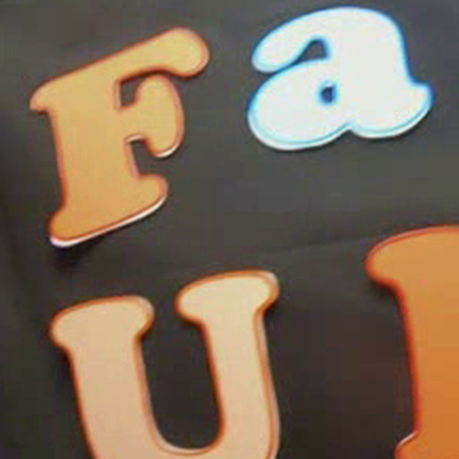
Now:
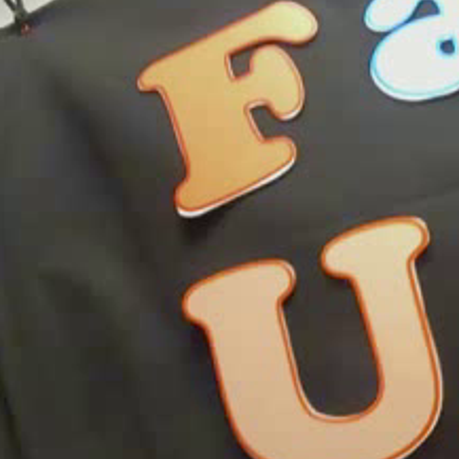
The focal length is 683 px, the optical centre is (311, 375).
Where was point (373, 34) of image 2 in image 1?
[258, 74]
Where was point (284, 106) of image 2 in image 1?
[162, 143]
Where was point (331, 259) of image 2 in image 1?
[185, 303]
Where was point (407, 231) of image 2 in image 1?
[257, 284]
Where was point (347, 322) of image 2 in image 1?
[197, 364]
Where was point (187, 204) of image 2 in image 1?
[60, 233]
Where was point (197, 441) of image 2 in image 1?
[60, 456]
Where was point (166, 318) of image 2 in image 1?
[37, 337]
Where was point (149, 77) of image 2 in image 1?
[41, 97]
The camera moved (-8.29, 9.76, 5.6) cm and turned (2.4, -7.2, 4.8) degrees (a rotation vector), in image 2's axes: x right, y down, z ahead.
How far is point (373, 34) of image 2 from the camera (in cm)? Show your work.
Same point in image 1: (258, 74)
Lens distortion: too large to triangulate
Estimated depth: about 81.7 cm
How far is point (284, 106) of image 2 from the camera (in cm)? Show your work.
Same point in image 1: (162, 143)
Lens distortion: too large to triangulate
Estimated depth: about 84.3 cm
